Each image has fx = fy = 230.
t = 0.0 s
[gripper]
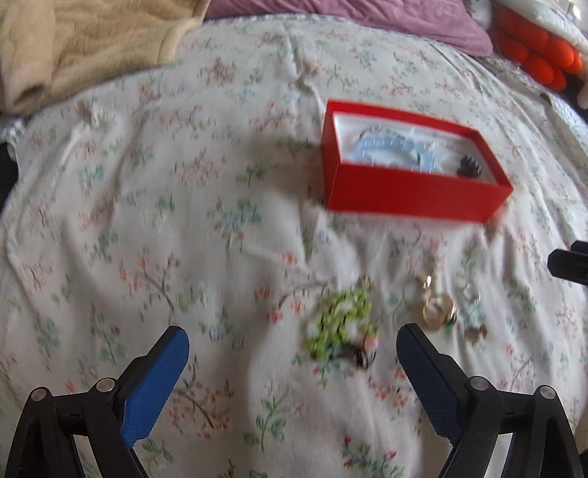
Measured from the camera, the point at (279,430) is 14 cm away.
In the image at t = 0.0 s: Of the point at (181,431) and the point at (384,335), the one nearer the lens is the point at (181,431).
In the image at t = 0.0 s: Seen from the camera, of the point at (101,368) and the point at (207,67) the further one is the point at (207,67).
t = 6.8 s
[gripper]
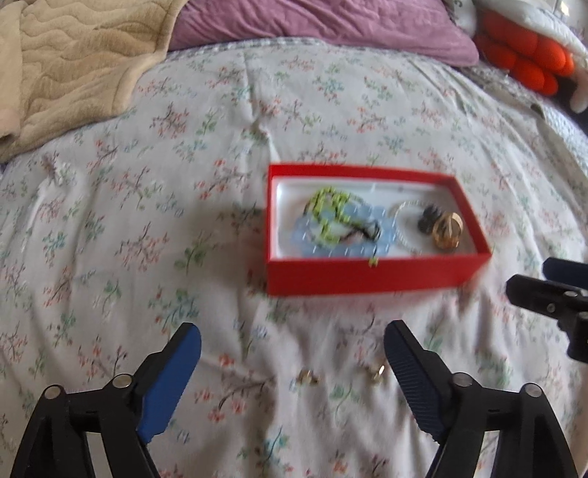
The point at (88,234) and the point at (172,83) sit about 27 cm from each other.
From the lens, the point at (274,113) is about 32 cm away.
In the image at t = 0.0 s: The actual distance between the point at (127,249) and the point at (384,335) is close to 22 cm.
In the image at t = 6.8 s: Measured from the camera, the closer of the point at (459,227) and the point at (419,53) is the point at (459,227).
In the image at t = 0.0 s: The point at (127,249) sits 20 cm from the camera.
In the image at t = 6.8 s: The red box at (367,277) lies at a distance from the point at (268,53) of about 42 cm.
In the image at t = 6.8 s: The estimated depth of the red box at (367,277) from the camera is 19 cm.
